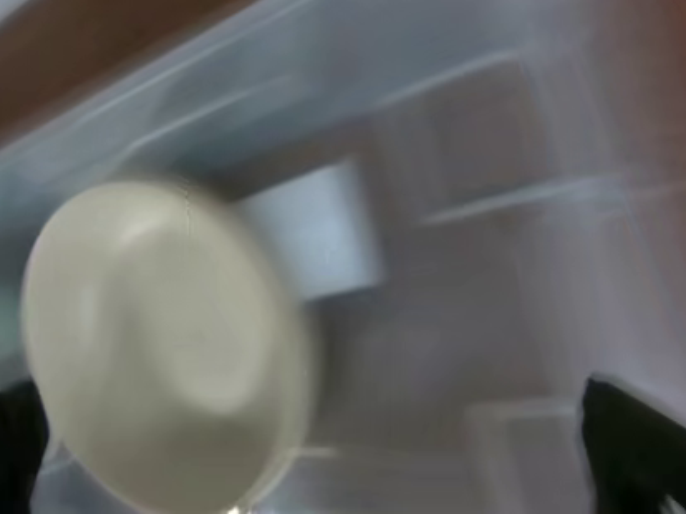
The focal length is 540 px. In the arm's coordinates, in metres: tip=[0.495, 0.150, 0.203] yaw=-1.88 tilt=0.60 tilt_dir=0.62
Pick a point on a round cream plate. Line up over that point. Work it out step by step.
Round cream plate: at (169, 340)
Going straight down, the gripper lands at: (497, 251)
Error right in the image ≈ -0.213 m
Error up in the image ≈ -0.077 m
Image right, in the arm's axes = (cos(yaw), sin(yaw)) = (cos(-1.88), sin(-1.88)) = (-0.304, -0.953)
Image up, in the arm's axes = (-sin(yaw), cos(yaw)) = (0.953, -0.304)
Move = error right × image right + error up × image up = -0.213 × (-0.304, -0.953) + (-0.077) × (0.953, -0.304) = (-0.009, 0.226) m
Goal = tip + move = (0.495, 0.150) + (-0.009, 0.226) = (0.486, 0.376) m
Length of the move = √((-0.009)² + 0.226²) = 0.226 m
Lined up before the move (within 0.02 m)? 0.226 ≥ 0.02, so no
